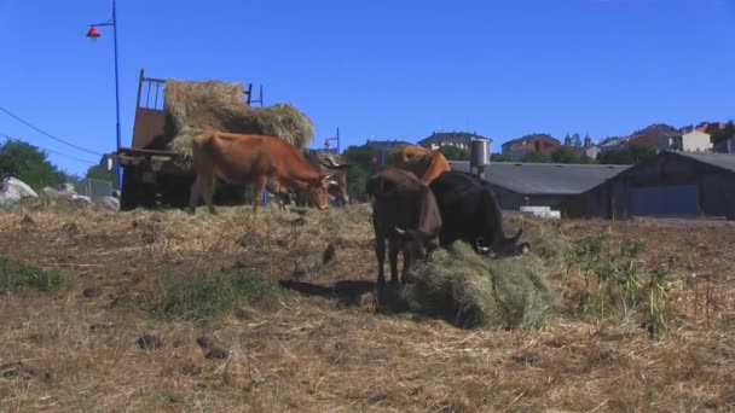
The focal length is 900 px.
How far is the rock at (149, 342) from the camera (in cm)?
707.8
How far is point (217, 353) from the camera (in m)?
6.789
